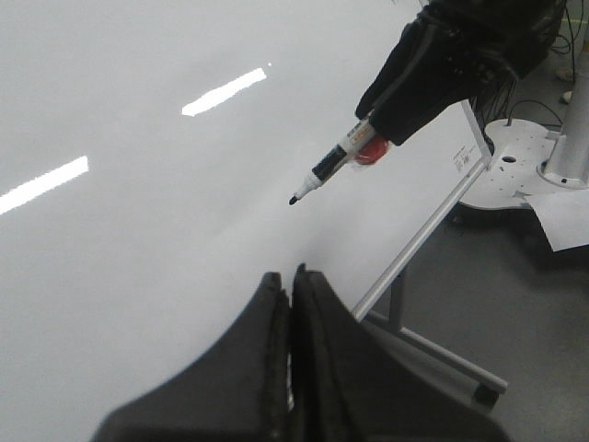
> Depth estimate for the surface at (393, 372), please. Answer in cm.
7.4
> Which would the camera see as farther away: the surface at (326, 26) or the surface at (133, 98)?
surface at (326, 26)
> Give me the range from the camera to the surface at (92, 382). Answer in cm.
33.9
